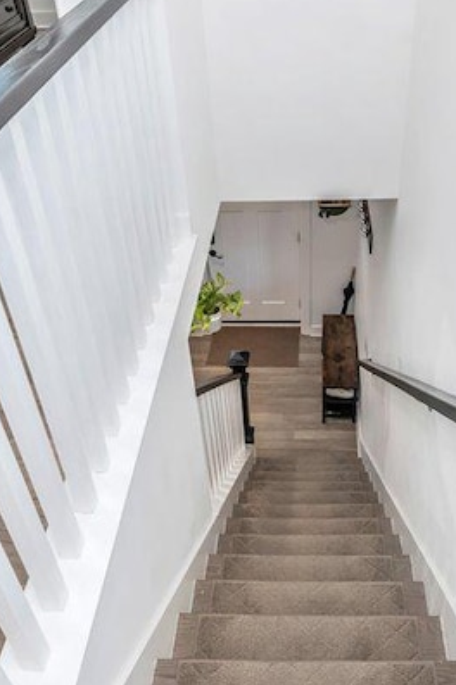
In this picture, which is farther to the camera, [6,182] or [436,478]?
[436,478]

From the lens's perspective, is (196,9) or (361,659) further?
(196,9)

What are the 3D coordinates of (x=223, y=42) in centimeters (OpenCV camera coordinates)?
(-1, -133, 300)

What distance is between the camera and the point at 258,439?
6.17 metres

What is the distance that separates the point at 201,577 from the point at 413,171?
193 cm

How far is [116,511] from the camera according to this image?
156 centimetres

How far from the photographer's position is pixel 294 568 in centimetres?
298

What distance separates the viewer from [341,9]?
9.38 ft

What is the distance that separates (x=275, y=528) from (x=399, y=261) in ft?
5.19

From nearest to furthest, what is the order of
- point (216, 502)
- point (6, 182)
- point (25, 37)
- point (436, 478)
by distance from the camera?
point (6, 182)
point (436, 478)
point (216, 502)
point (25, 37)

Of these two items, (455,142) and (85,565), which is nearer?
(85,565)

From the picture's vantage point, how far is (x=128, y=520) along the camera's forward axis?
5.68ft

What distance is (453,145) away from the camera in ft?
7.10

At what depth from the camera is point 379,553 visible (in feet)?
10.4

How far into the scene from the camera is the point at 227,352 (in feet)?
25.1

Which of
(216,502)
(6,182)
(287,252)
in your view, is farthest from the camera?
(287,252)

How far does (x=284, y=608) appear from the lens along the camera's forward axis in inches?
102

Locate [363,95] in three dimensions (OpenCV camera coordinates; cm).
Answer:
(65, -116, 314)

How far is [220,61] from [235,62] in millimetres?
70

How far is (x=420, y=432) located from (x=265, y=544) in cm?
99

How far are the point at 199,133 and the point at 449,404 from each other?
1.67 meters

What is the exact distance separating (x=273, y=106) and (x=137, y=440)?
2.04 metres

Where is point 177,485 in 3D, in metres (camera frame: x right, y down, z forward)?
(-0.16, 0.48, 2.40)
